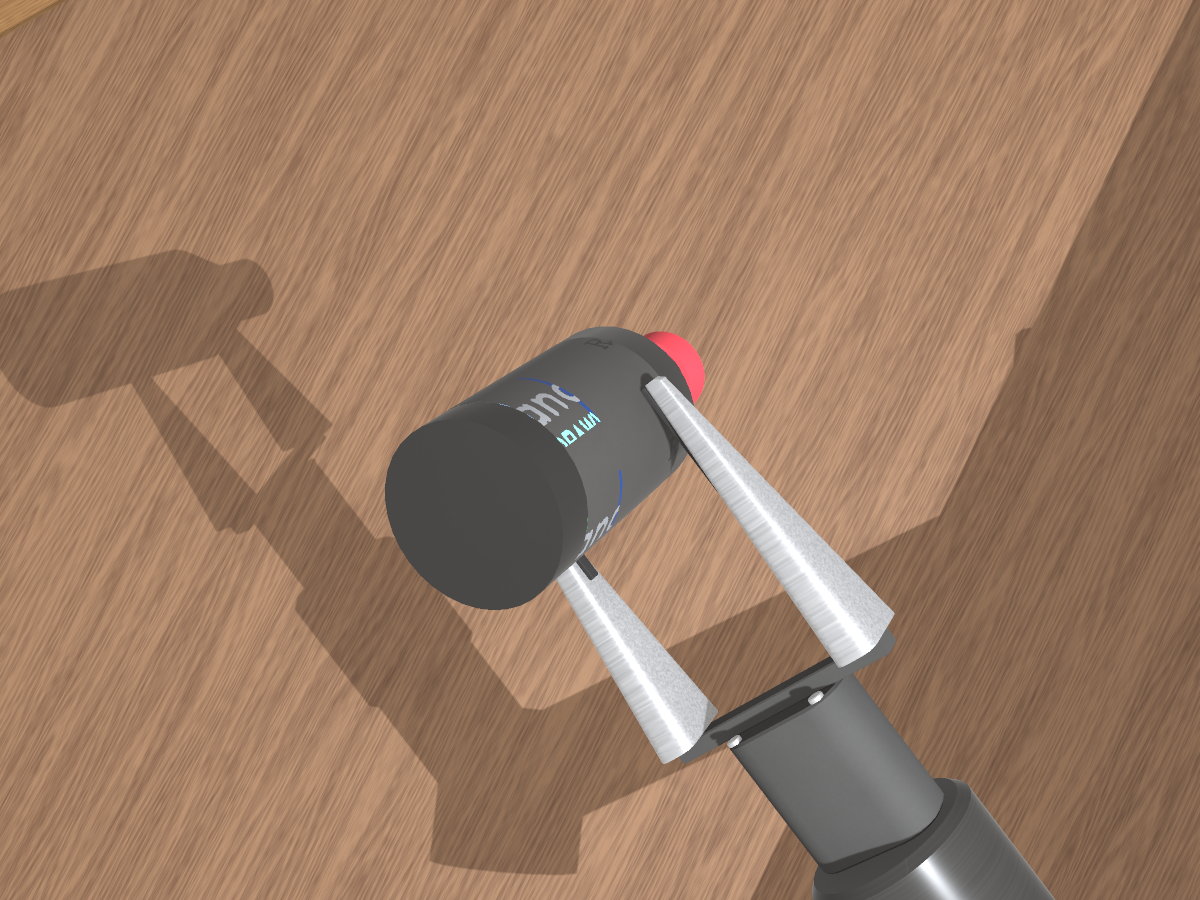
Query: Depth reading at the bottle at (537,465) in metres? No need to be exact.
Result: The depth is 0.4 metres.
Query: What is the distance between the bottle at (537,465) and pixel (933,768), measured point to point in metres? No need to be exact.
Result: It comes to 1.1 metres.
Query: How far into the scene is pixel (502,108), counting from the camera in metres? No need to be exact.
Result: Its depth is about 1.4 metres.
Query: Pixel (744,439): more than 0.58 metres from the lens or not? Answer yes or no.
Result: Yes
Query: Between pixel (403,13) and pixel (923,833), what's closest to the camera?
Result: Looks like pixel (923,833).
